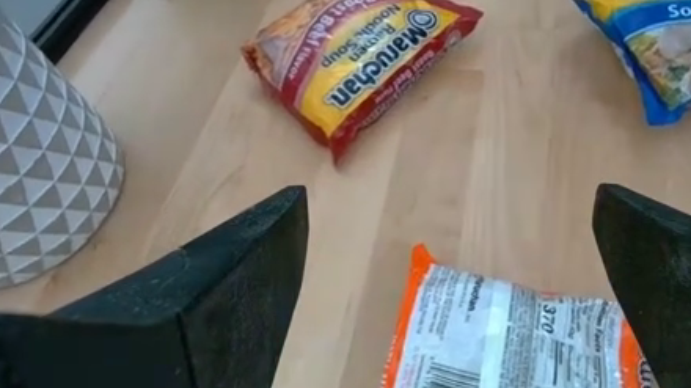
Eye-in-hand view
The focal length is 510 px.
If a printed copy of the photo were rotated by 180 degrees twice, where would the potted green plant be, left or right?
Left
If I widen the canvas only on the side where the potted green plant lies relative to the gripper, do I extend the left or right edge?
Left
